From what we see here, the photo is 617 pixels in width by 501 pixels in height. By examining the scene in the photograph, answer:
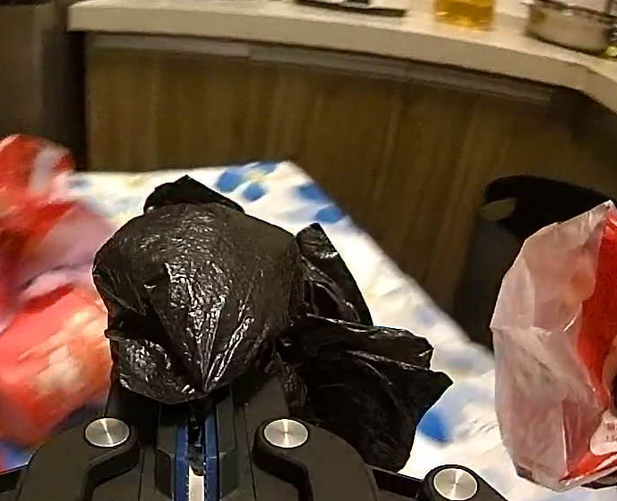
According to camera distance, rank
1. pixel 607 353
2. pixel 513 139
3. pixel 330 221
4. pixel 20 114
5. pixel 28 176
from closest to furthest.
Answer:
pixel 607 353, pixel 28 176, pixel 330 221, pixel 20 114, pixel 513 139

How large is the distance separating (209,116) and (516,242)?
721 millimetres

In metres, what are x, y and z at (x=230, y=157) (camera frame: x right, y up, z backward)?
(-0.146, 0.176, -1.012)

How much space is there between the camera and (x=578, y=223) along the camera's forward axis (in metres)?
0.139

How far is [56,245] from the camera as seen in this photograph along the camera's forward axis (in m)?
0.299

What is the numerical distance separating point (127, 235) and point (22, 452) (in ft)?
0.692

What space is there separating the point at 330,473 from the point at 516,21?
154.0cm

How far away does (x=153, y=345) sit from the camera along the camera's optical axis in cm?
8.8

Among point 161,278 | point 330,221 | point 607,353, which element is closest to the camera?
point 161,278

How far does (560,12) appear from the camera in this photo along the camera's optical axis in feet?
3.714

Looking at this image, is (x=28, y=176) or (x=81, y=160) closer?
(x=28, y=176)

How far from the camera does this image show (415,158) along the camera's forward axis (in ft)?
3.262

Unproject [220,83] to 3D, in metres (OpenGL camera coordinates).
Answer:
(-0.154, 0.302, -0.942)

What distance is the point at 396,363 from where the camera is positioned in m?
0.134

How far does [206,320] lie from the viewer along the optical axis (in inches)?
3.55

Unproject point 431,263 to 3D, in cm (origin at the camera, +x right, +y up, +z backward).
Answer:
(25.5, -2.9, -110.8)

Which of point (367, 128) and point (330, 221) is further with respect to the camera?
point (367, 128)

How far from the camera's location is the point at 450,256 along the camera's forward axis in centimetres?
109.6

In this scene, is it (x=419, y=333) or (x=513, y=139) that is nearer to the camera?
(x=419, y=333)

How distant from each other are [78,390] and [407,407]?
18.5 centimetres

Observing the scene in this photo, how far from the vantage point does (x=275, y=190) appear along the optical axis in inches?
23.77

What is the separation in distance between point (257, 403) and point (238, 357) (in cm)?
1.1

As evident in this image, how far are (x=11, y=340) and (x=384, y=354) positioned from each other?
0.202 metres
